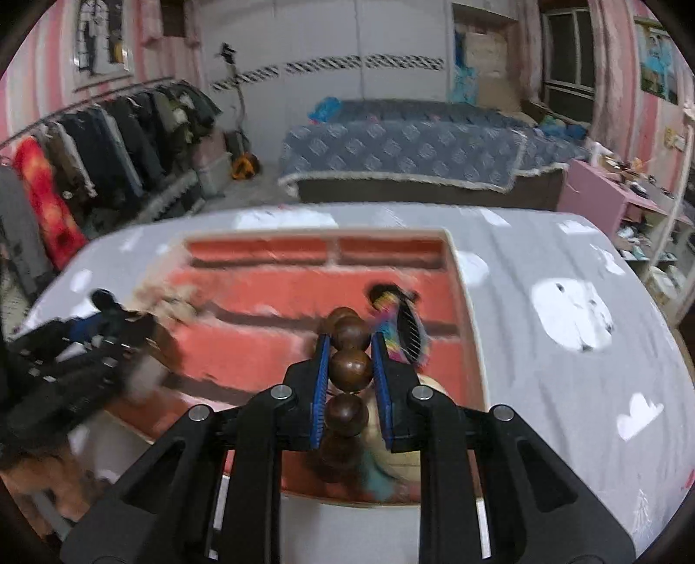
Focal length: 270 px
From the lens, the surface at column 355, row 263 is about 277 millimetres away.
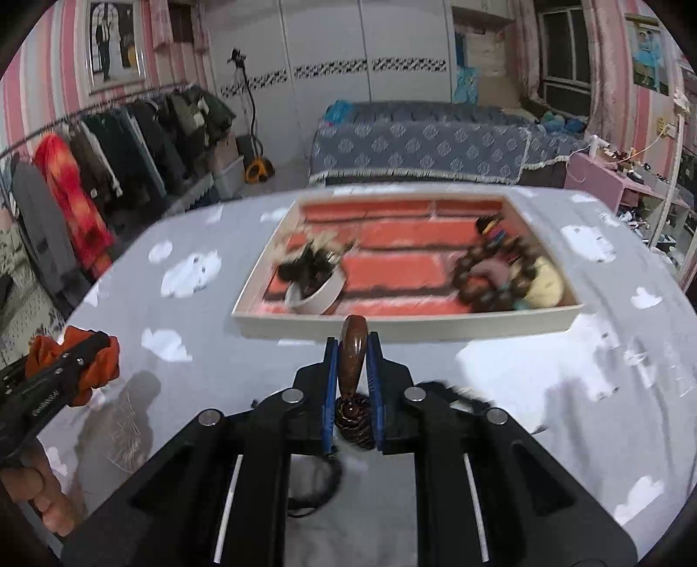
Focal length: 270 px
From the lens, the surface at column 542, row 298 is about 201 millimetres away.
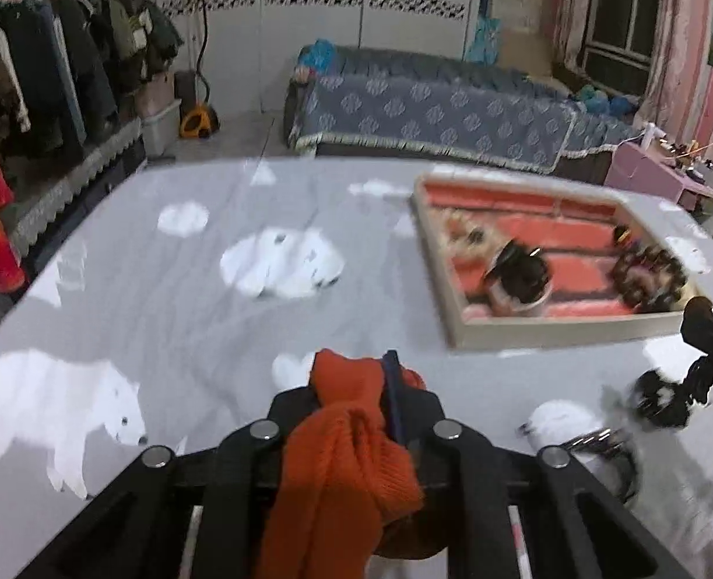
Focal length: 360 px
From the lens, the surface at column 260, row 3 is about 2334 millimetres away.
